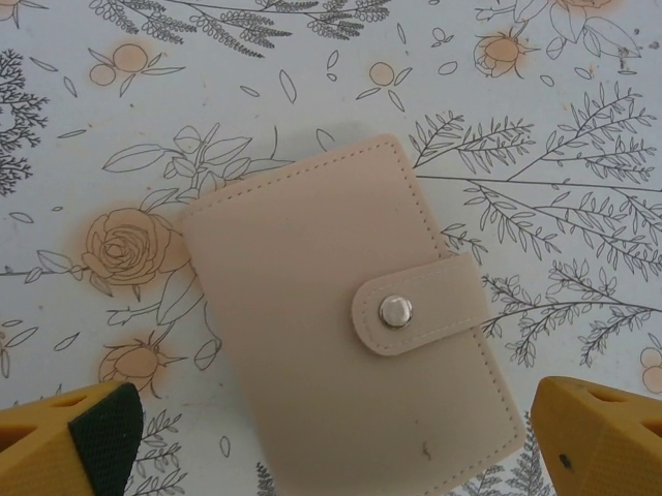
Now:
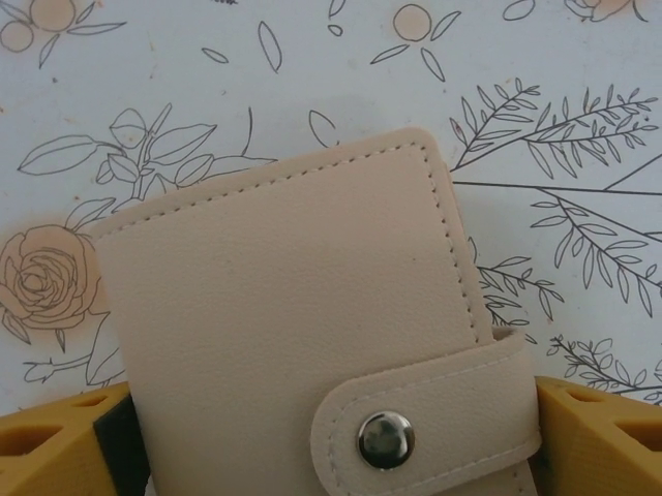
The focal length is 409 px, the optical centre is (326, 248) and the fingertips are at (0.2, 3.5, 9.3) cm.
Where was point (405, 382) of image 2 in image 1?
[403, 279]
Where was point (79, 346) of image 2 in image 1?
[151, 296]
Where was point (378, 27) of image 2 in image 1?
[359, 76]
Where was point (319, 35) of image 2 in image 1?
[321, 80]
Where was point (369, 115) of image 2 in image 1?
[357, 132]
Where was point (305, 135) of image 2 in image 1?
[314, 145]
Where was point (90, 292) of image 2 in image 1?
[159, 256]
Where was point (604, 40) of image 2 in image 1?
[500, 89]
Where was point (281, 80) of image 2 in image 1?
[296, 108]
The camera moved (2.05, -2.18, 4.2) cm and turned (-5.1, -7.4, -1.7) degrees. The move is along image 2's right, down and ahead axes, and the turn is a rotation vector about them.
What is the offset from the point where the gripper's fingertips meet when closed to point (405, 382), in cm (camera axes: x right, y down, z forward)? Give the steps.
Same point in image 1: (403, 279)
Lens distortion: small
Without the rotation = (403, 279) rotated by (5.1, 7.4, 1.7) degrees = (459, 246)
Disparity in y = 246 - 382 = -136 px
Pixels from centre = 246 - 248 = -2 px
Depth = (focal length * move down - pixels from centre * move ahead) / disparity = (409 * (-2.18) - (-2) * 4.2) / (-136) = (-891.62 - (-8.4)) / (-136) = -883.22 / (-136) = 6.5 cm
Right of the camera = (x - centre x) * depth / focal length = (405 - 326) * 6.5 / 409 = 1.3 cm
Down from the camera = (y - centre y) * depth / focal length = (382 - 248) * 6.5 / 409 = 2.1 cm
Offset = (right, down, depth) - fingertips = (1.3, 2.1, 6.5) - (0.2, 3.5, 9.3) = (1.1, -1.4, -2.8) cm
Between the fingers? no
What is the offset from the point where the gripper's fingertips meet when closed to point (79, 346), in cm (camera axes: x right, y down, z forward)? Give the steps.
Same point in image 1: (151, 296)
Lens distortion: small
Without the rotation = (151, 296) rotated by (5.1, 7.4, 1.7) degrees = (211, 254)
Disparity in x = 211 - 79 = 132 px
Pixels from centre = 211 - 326 = -115 px
Depth = (focal length * move right - pixels from centre * move ahead) / disparity = (409 * 2.05 - (-115) * 4.2) / 132 = (838.45 - (-483)) / 132 = 1321.45 / 132 = 10.0 cm
Right of the camera = (x - centre x) * depth / focal length = (79 - 326) * 10.0 / 409 = -6.0 cm
Down from the camera = (y - centre y) * depth / focal length = (346 - 248) * 10.0 / 409 = 2.4 cm
Offset = (right, down, depth) - fingertips = (-6.0, 2.4, 10.0) - (0.2, 3.5, 9.3) = (-6.2, -1.1, 0.7) cm
Between the fingers? no
